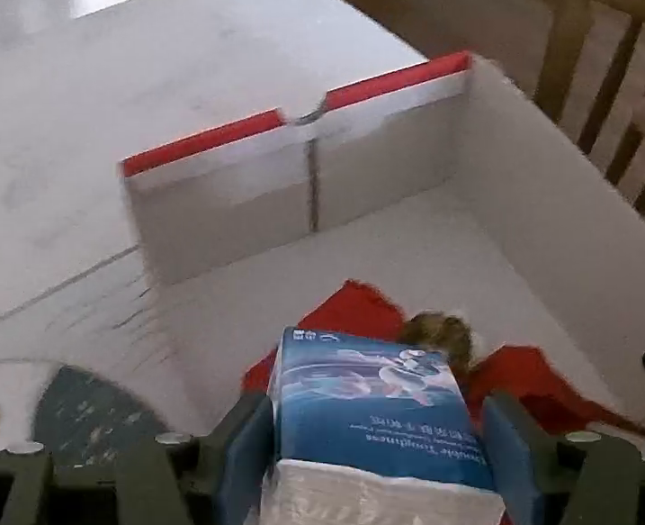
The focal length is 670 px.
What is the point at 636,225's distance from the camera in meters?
0.296

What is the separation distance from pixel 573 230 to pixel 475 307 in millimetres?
79

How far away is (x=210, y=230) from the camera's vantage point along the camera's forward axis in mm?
378

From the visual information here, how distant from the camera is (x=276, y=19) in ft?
1.890

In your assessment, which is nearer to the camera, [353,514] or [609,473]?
[609,473]

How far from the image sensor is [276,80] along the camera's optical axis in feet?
1.722

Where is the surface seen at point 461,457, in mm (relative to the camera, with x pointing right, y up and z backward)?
(28, -40, -132)

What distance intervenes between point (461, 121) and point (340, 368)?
279 mm

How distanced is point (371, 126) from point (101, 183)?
20.8 centimetres

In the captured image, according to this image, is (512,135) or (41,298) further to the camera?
(41,298)

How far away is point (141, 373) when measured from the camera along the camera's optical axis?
0.375 m

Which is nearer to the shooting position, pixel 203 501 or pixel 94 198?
pixel 203 501

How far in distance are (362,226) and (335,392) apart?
0.930 ft

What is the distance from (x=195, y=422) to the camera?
0.357m

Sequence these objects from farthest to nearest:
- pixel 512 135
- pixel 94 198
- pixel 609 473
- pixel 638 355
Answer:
pixel 94 198, pixel 512 135, pixel 638 355, pixel 609 473

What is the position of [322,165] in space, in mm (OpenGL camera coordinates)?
(0, 55, -377)

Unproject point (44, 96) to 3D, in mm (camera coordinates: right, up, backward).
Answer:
(-235, 136, -520)

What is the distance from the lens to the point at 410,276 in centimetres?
40.7

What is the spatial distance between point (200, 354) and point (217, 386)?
2.3cm

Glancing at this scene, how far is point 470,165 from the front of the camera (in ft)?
1.364

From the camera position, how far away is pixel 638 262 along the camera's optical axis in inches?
11.98

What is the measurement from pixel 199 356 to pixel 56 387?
8.9 cm

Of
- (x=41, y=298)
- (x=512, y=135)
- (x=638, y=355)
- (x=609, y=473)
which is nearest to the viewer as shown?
(x=609, y=473)
